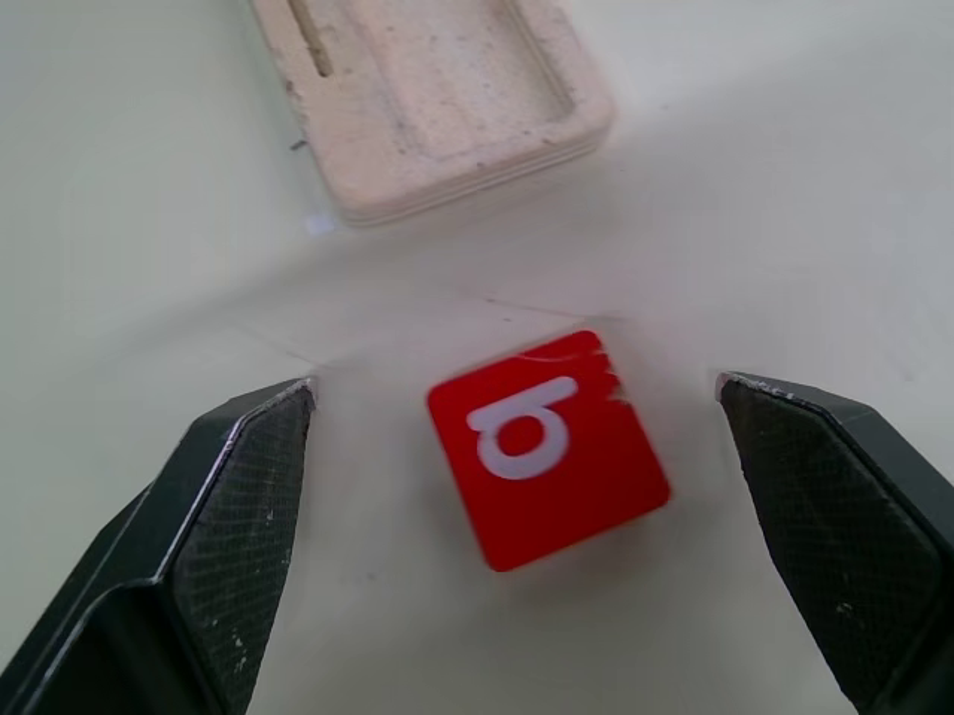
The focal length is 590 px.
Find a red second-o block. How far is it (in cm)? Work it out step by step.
Position in the image: (555, 465)
Endpoints: (510, 358), (584, 538)
Size in pixels = √((584 − 510)² + (538 − 358)²) = 195 px
Actual size ≈ 3.1 cm
Distance = focal length × actual size ÷ size in pixels = 590 × 3.1 ÷ 195 = 9.4 cm
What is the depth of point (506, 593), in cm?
9.3
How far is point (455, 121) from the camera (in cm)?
11.2
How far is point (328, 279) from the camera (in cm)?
11.0
